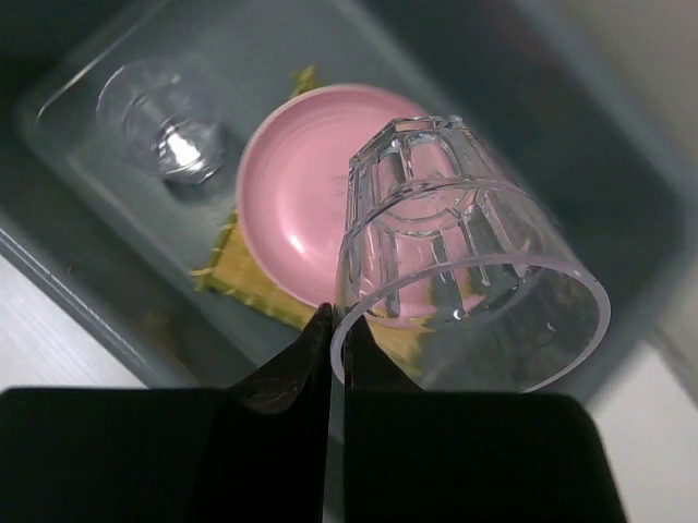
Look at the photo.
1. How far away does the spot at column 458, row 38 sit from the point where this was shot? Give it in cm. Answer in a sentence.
The photo places the spot at column 458, row 38 at a depth of 37.7 cm.
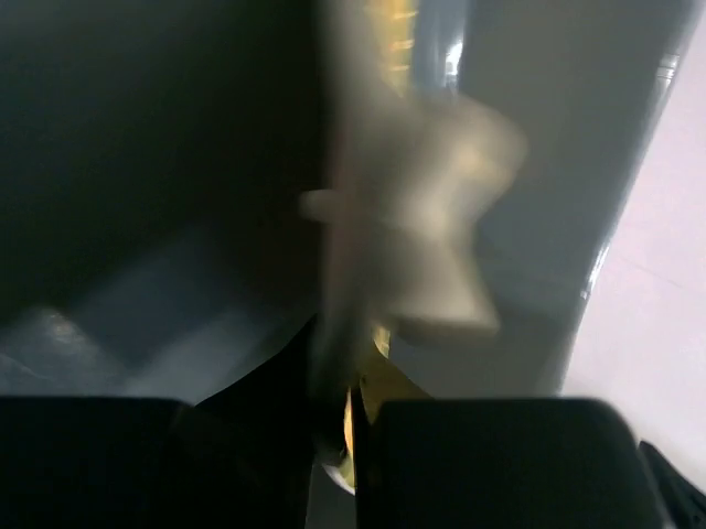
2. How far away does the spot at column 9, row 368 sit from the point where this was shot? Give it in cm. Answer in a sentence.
The photo places the spot at column 9, row 368 at a depth of 11.8 cm.
